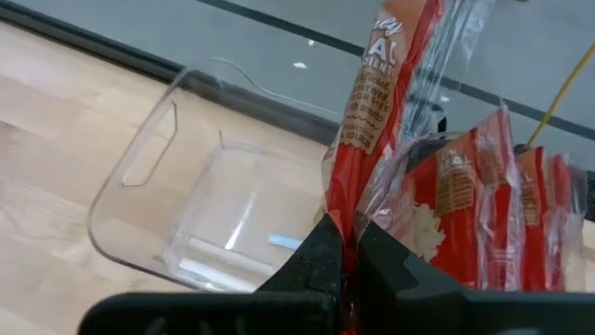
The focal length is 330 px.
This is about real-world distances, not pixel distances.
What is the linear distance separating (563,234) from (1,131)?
0.465 meters

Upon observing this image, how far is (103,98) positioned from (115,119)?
33mm

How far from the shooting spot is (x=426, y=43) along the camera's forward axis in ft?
0.330

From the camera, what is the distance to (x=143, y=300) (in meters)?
0.035

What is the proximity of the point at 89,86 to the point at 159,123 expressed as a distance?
0.316 ft

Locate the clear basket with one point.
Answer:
(173, 213)

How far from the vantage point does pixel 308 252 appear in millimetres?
74

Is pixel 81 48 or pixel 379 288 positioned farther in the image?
pixel 81 48

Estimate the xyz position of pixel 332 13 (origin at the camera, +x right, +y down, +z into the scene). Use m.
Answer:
(0.189, -0.831, 1.756)

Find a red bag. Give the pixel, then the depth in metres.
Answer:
(386, 106), 0.098 metres

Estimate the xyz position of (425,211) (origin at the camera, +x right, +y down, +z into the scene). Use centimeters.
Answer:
(7.0, 2.4, 17.7)

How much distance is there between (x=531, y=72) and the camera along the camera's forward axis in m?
1.685

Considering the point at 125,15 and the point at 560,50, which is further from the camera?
the point at 560,50

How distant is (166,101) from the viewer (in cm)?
36.4

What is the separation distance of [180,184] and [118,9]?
170.1 cm

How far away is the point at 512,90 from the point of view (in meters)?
1.613

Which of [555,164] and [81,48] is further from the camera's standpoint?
[81,48]

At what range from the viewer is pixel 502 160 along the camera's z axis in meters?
0.157

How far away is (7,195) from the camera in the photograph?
0.300 m
